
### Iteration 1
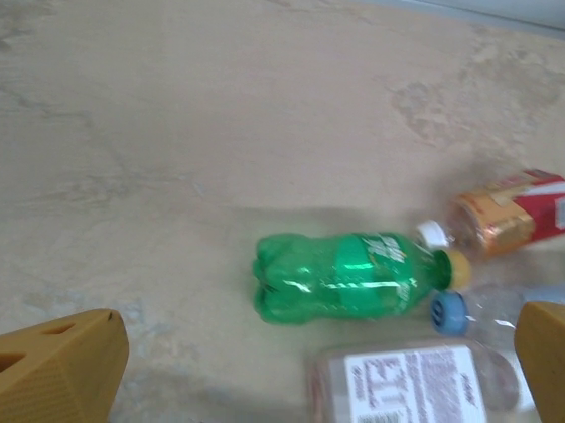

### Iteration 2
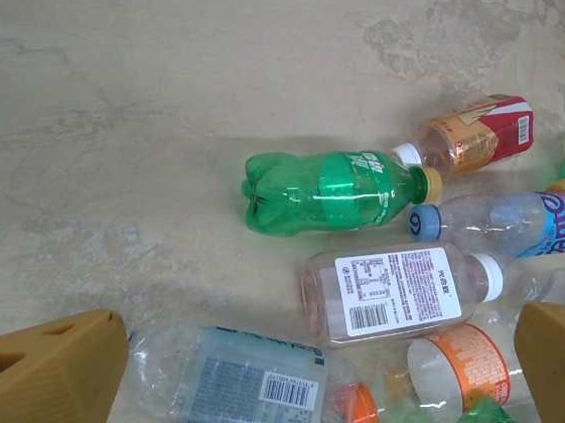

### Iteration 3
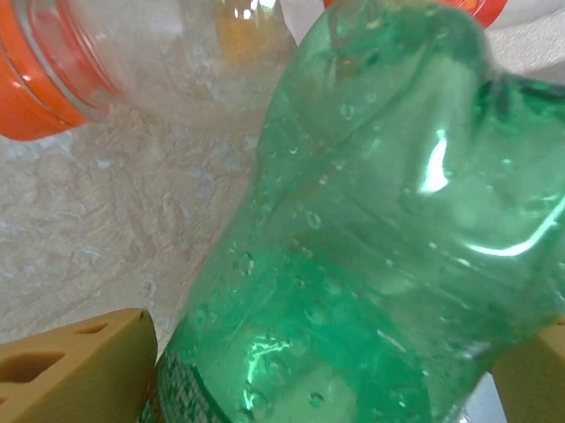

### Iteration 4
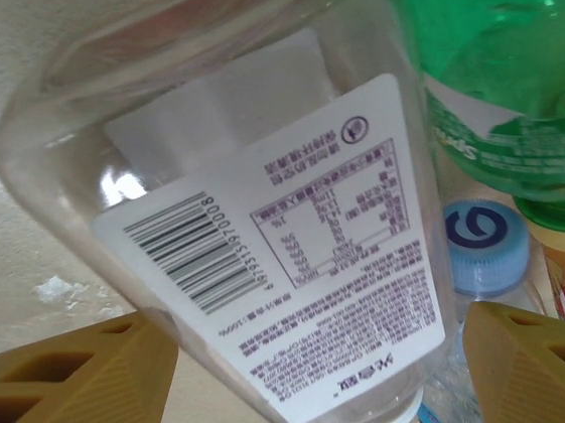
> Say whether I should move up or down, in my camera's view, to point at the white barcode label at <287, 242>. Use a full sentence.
To point right at the white barcode label at <287, 242>, the image-frame shift for the gripper is up.
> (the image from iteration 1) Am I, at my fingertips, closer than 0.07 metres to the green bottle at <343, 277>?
no
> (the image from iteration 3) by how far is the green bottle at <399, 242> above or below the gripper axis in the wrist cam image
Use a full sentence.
The vertical component of the green bottle at <399, 242>'s offset from the gripper axis, in the wrist image, is 0.04 metres up.
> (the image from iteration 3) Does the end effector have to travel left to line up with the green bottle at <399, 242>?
no
